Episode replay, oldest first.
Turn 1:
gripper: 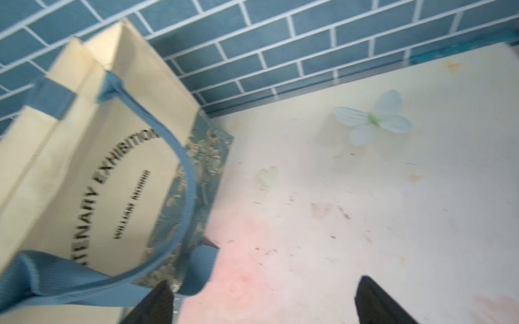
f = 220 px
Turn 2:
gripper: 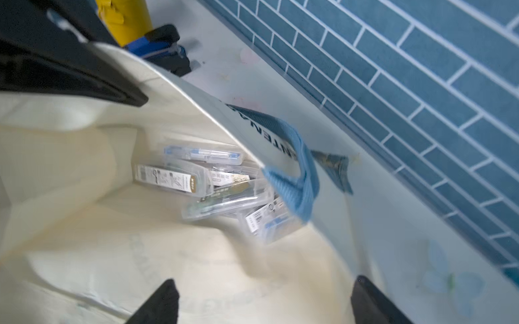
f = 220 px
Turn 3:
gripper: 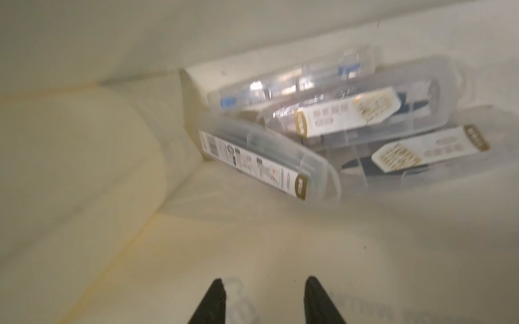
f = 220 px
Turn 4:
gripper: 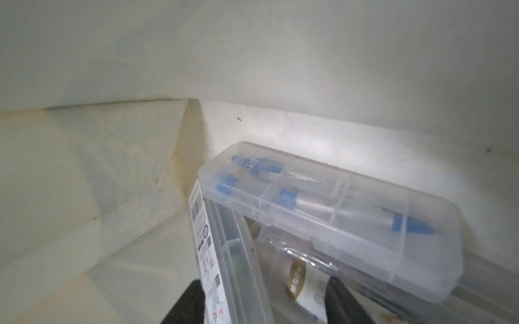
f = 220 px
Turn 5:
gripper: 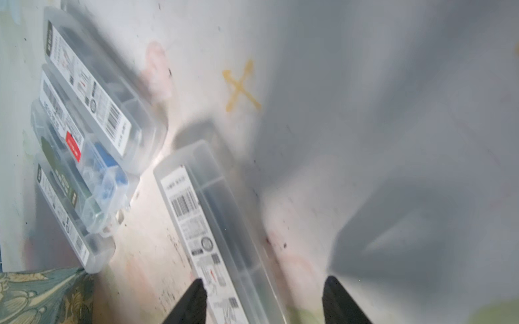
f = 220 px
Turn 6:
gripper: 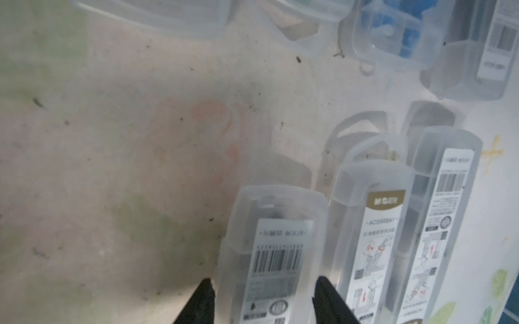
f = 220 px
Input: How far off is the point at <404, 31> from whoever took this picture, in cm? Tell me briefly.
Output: I'd say 9.0 centimeters.
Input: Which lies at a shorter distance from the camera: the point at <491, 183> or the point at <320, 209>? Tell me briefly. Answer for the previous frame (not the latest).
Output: The point at <491, 183> is in front.
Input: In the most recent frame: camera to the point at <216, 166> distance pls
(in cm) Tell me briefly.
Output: Approximately 9.2 centimeters.
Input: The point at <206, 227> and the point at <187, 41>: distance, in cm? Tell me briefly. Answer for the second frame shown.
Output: My estimate is 44.5 centimeters.
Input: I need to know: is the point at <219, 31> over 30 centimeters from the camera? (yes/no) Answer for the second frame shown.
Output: yes
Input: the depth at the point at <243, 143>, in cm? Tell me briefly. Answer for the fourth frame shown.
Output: That's 15.8 centimeters.
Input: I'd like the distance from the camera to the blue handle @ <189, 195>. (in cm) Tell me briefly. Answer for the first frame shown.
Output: Roughly 29.5 centimeters.
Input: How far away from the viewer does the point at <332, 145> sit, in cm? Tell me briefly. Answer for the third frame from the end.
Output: The point at <332, 145> sits about 13.2 centimeters away.
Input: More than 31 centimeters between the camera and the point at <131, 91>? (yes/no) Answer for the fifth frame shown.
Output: no
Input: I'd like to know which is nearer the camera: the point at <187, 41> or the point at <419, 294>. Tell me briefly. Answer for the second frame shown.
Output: The point at <419, 294> is closer to the camera.
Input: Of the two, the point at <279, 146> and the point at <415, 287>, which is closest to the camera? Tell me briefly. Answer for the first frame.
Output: That's the point at <415, 287>.
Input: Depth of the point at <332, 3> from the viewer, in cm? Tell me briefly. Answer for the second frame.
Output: 41.9 centimeters.
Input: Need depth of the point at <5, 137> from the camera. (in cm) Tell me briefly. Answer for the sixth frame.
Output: 6.8 centimeters, roughly.
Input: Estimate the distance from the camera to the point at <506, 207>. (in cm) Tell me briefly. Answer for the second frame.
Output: It's about 37.5 centimeters away.
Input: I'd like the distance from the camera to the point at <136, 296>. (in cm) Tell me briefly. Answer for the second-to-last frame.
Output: The point at <136, 296> sits about 21.4 centimeters away.
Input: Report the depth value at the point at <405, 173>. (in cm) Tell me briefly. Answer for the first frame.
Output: About 31.2 centimeters.
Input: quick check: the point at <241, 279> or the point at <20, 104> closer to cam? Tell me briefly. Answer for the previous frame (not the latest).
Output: Looks like the point at <241, 279>.
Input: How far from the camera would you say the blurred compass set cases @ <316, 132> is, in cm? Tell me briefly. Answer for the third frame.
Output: Its depth is about 17.5 centimeters.
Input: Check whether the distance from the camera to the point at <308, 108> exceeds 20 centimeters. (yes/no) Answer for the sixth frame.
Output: no
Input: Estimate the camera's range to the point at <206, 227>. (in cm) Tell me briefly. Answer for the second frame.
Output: It's 31.6 centimeters away.
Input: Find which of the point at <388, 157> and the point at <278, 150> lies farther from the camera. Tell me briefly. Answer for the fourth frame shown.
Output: The point at <278, 150> is further.
